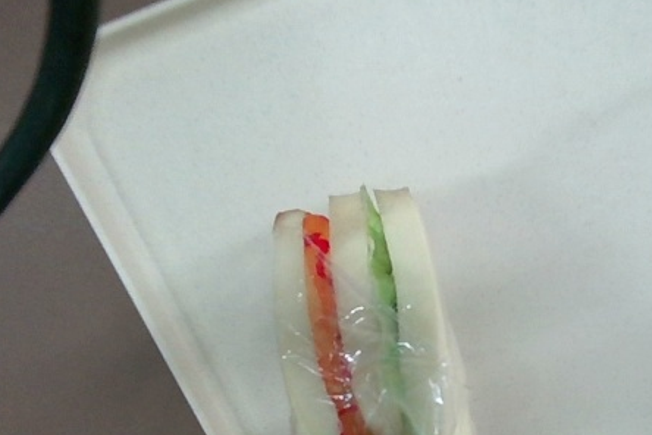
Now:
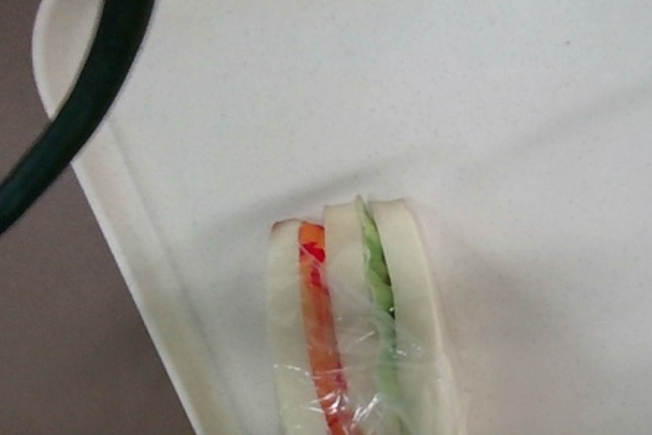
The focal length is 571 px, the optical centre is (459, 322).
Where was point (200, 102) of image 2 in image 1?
[180, 143]
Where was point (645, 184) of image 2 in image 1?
[529, 184]
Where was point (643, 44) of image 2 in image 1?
[517, 81]
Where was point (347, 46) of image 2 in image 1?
[293, 94]
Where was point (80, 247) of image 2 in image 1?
[84, 266]
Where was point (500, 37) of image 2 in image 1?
[410, 81]
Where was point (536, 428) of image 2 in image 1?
[468, 380]
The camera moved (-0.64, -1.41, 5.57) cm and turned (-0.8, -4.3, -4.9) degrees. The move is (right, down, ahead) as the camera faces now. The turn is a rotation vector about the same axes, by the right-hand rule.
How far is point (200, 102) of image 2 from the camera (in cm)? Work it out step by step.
Same point in image 1: (180, 143)
Lens distortion: small
Corrected for the turn = (180, 143) rotated by (0.8, 4.3, 4.9) degrees = (246, 119)
Shift in x = 246 - 200 = 46 px
Pixels from centre = 246 - 459 = -213 px
Depth = (focal length · move right - pixels from centre · move ahead) / shift = (571 · (-0.64) - (-213) · 5.57) / 46 = (-365.44 - (-1186.41)) / 46 = 820.97 / 46 = 17.8 cm
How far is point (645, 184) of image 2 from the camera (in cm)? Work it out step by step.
Same point in image 1: (529, 184)
Lens distortion: small
Corrected for the turn = (529, 184) rotated by (0.8, 4.3, 4.9) degrees = (585, 182)
Shift in x = 585 - 645 = -60 px
Pixels from centre = 585 - 459 = 126 px
Depth = (focal length · move right - pixels from centre · move ahead) / shift = (571 · (-0.64) - 126 · 5.57) / (-60) = (-365.44 - 701.82) / (-60) = -1067.26 / (-60) = 17.8 cm
